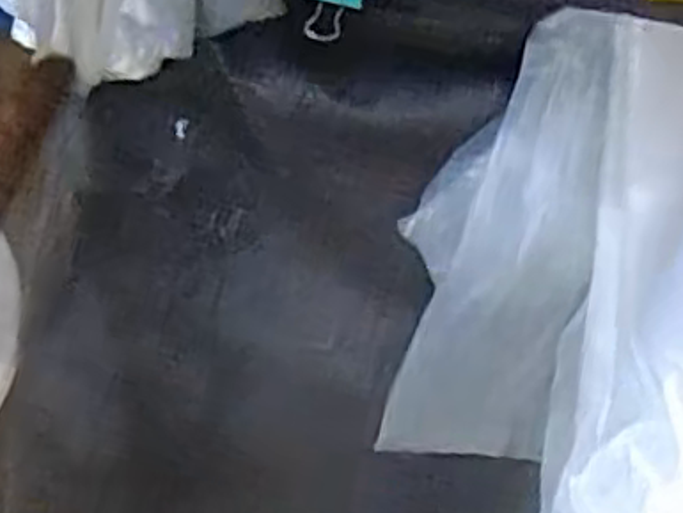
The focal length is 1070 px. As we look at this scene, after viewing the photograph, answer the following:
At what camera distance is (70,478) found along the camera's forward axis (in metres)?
0.70

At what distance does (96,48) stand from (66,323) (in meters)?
0.22

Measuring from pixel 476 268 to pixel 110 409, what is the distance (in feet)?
0.96

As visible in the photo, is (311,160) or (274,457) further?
(274,457)

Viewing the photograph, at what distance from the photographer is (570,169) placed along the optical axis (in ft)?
1.53

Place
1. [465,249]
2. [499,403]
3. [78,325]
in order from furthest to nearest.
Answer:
[78,325] > [499,403] > [465,249]

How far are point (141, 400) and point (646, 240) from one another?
34.0 centimetres

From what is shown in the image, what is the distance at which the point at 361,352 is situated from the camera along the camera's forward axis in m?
0.61

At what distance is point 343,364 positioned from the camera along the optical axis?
2.047 feet

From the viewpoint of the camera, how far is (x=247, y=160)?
56.6cm

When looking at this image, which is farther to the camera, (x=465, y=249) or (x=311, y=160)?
(x=311, y=160)

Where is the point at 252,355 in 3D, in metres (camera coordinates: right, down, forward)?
(-0.053, 0.059, 0.639)

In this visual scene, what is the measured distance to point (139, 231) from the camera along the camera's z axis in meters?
0.63

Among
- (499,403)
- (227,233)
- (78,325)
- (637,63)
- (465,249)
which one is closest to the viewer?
(637,63)

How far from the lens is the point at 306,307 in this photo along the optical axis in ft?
2.01

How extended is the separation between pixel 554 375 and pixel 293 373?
17.5 centimetres

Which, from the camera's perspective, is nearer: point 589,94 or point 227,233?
point 589,94

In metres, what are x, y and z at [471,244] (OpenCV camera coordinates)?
(0.057, -0.005, 0.472)

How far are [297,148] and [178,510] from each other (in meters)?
0.28

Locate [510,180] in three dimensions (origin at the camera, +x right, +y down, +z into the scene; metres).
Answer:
(0.073, -0.033, 0.467)

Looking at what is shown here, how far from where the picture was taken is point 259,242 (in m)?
0.60

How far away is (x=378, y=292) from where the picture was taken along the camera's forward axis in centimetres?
59.1

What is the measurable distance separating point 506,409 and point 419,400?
4.8 cm
